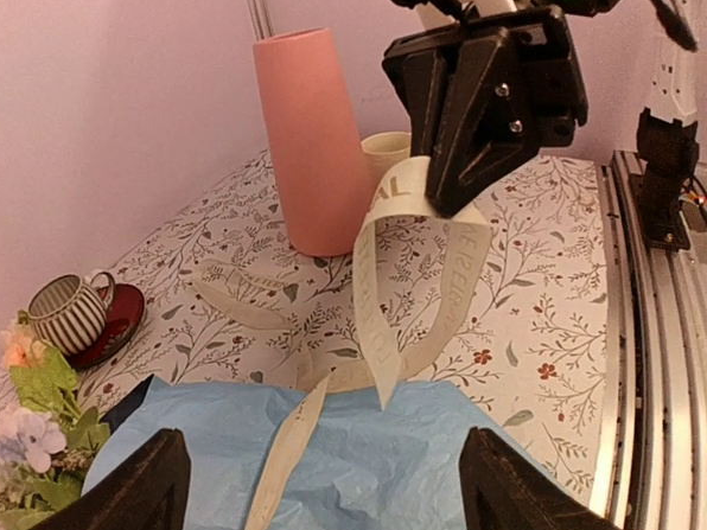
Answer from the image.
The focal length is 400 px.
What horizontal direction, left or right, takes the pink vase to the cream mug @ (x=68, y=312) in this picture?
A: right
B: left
B: left
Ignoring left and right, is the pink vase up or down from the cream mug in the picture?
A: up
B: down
A: up
